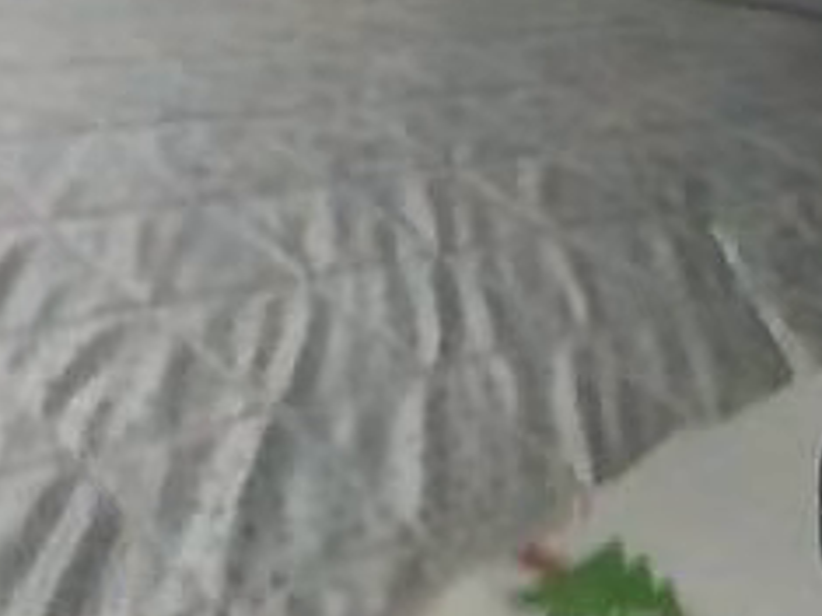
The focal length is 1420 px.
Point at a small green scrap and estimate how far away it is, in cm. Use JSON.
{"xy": [596, 596], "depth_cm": 36.0}
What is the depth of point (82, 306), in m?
0.672
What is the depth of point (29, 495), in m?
0.543
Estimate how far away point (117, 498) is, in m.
0.550
